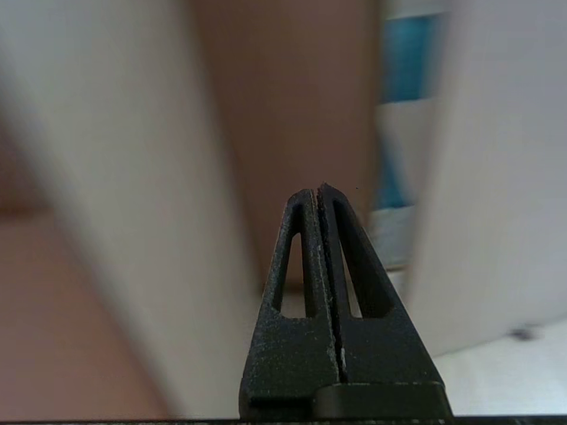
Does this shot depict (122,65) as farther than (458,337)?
No

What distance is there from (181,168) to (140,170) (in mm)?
99

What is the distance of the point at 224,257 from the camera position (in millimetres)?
600

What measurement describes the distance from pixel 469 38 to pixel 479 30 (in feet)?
0.033

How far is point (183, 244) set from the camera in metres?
0.444

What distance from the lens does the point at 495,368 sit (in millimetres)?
827

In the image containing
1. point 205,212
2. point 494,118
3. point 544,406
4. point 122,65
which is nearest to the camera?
point 122,65

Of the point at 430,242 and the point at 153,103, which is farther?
the point at 430,242

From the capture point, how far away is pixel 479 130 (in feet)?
1.473

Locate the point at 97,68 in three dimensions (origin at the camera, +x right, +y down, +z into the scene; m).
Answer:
(-0.144, -0.111, 0.297)

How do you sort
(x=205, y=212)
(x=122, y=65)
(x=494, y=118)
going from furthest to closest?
(x=205, y=212) > (x=494, y=118) > (x=122, y=65)

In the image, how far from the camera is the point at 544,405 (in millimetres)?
771

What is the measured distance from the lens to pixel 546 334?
852mm

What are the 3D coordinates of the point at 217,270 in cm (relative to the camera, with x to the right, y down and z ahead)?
(-9.8, 8.6, 56.4)

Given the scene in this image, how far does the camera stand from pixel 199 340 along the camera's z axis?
0.472 meters

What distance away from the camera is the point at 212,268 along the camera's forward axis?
1.791 feet

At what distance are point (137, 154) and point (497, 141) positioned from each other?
1.340 feet

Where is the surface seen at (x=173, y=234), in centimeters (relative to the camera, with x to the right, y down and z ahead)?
(-12.1, 2.5, 42.0)

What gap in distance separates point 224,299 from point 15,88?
1.416ft

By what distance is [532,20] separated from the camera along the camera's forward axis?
0.371m

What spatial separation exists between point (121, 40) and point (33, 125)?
14.4 cm

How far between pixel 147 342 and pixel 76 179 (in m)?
0.166

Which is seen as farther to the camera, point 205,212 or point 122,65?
point 205,212
